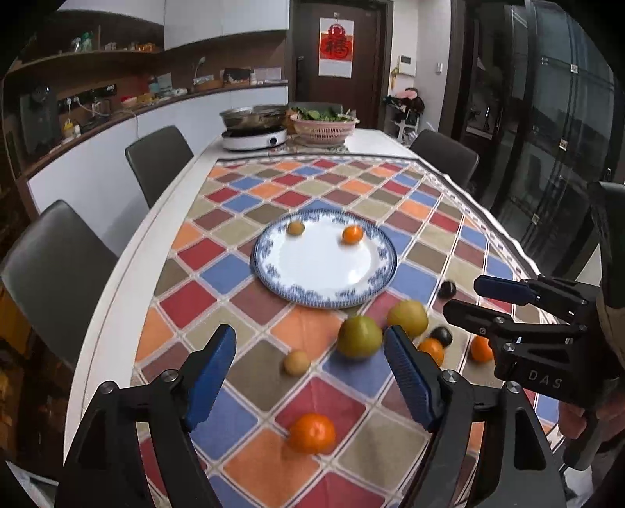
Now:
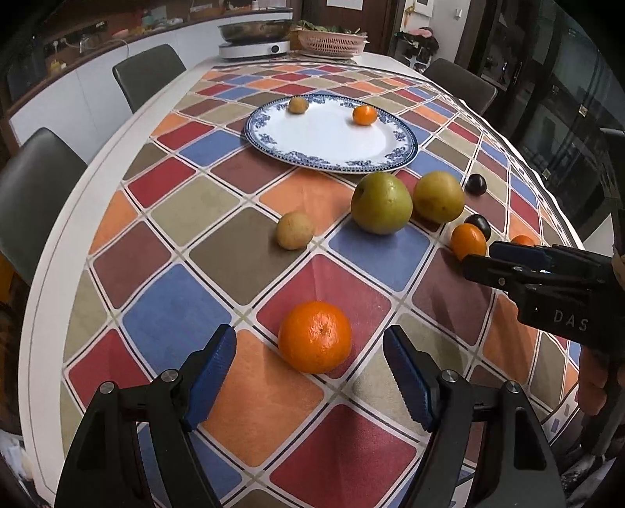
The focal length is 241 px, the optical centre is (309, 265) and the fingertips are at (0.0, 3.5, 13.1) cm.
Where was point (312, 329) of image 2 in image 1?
[311, 427]
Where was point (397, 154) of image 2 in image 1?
[377, 277]
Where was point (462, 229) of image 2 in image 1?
[425, 343]
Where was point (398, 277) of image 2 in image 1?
[371, 388]
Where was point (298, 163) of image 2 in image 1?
[297, 301]
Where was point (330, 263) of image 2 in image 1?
[323, 383]
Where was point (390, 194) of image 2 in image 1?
[364, 334]
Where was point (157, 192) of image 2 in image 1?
[187, 314]
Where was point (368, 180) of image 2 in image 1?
[348, 326]
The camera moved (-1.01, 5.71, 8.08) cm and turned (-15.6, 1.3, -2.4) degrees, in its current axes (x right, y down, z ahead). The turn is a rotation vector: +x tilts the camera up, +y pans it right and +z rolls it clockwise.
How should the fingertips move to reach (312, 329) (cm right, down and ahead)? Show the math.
Same point in image 1: (311, 427)
Lens distortion: too large to triangulate
Depth by eye ~ 11.4 cm
Right of the camera = (x - centre x) * depth / focal length = (312 - 309) * 11.4 / 241 = 0.1 cm
Down from the camera = (y - centre y) * depth / focal length = (329 - 265) * 11.4 / 241 = 3.0 cm
Offset = (right, down, depth) - fingertips = (0.1, 3.0, 11.4) - (0.0, 3.5, 13.1) = (0.1, -0.5, -1.7) cm
If I closed now, would that point be between the fingertips? yes
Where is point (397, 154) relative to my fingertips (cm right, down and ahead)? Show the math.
Same point in image 1: (377, 277)
Lens distortion: too large to triangulate
Depth by eye ~ 23.9 cm
Right of the camera ~ 9.9 cm
Down from the camera ~ -12.5 cm
Offset = (right, down, depth) - fingertips = (9.9, -12.5, 23.9) - (0.0, 3.5, 13.1) = (9.9, -16.0, 10.8) cm
If I closed now, would that point be between the fingertips? no
